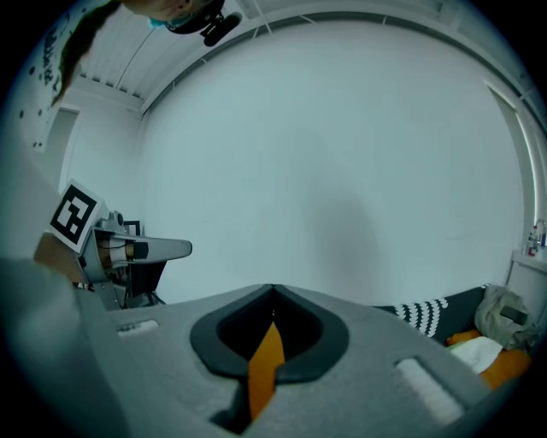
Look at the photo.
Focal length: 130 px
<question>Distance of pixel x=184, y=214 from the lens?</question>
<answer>76.0 centimetres</answer>
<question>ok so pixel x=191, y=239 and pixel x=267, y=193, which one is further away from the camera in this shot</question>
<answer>pixel x=191, y=239</answer>
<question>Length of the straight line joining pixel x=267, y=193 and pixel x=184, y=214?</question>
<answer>62.2 centimetres</answer>
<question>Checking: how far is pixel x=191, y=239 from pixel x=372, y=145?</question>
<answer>106.8 centimetres</answer>
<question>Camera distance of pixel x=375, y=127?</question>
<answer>38.3 centimetres</answer>
